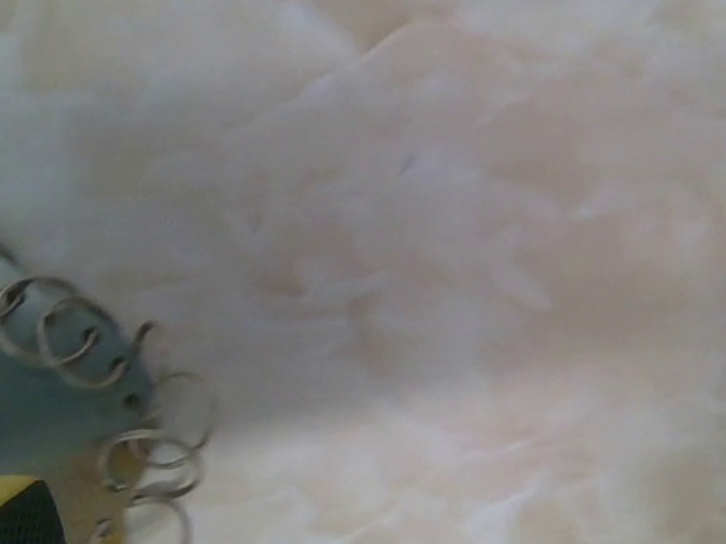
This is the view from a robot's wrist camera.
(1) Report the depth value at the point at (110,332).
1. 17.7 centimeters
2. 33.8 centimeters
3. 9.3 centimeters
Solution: 1
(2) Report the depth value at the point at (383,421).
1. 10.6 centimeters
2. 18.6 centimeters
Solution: 2
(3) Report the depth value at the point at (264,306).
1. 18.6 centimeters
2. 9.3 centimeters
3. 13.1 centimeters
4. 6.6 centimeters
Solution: 1
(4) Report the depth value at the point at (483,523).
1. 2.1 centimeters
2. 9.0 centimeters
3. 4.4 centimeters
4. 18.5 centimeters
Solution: 4
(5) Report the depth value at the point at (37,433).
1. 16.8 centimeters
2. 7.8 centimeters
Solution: 1
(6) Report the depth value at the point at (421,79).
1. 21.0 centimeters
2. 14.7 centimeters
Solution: 1
